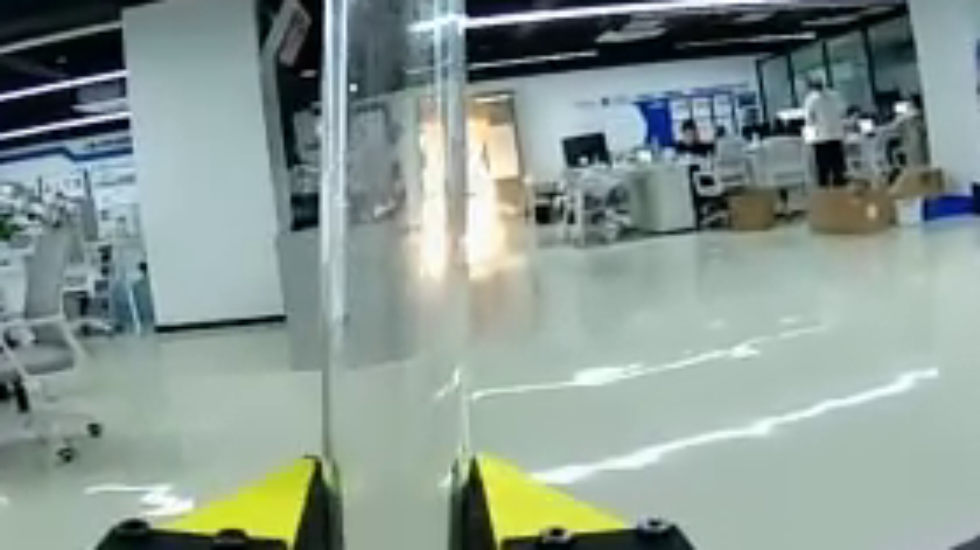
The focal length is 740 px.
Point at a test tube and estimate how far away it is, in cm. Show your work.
Pixel: (397, 134)
Opposite edges: (323, 371), (463, 371)
Apparent size = 463 - 323 = 140 px
Actual size ~ 2.0 cm
Distance from the camera = focal length * actual size / apparent size = 740 * 2.0 / 140 = 10.6 cm
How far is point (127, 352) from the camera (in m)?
4.440
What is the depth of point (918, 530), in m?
1.408
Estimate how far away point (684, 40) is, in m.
5.434
